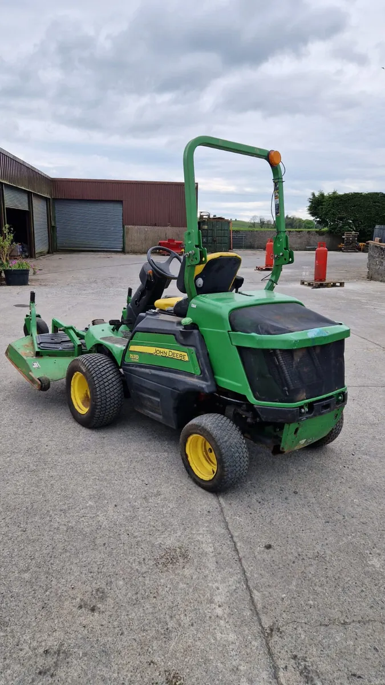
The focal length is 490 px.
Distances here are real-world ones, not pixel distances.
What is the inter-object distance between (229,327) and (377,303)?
28.7ft

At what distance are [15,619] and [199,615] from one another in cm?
80

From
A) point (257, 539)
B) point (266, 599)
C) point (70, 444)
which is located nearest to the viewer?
point (266, 599)

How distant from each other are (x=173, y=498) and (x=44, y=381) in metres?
1.86

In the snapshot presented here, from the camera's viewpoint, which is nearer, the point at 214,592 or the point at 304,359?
the point at 214,592

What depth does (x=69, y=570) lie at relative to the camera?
240 cm

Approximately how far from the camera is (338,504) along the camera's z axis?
3.05 meters

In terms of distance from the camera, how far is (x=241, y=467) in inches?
119

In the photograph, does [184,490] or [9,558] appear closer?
[9,558]

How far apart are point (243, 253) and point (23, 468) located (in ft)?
86.6

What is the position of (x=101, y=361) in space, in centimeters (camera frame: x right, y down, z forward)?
(-74, 15, 397)

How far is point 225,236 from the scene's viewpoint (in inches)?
1027

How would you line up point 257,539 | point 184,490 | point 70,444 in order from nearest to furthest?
point 257,539, point 184,490, point 70,444

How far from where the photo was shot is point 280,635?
2.06 meters

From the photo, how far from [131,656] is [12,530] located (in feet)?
3.53

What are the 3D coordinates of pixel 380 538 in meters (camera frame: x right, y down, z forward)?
(1.04, 1.08, 2.73)

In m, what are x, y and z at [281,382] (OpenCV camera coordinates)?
(0.54, 0.24, 2.97)

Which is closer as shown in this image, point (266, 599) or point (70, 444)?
point (266, 599)

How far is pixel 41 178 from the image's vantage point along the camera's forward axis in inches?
924

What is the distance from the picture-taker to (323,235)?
33062mm

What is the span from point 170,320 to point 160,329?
10 cm

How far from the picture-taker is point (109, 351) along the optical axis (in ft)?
14.0

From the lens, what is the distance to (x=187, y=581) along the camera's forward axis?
235 centimetres
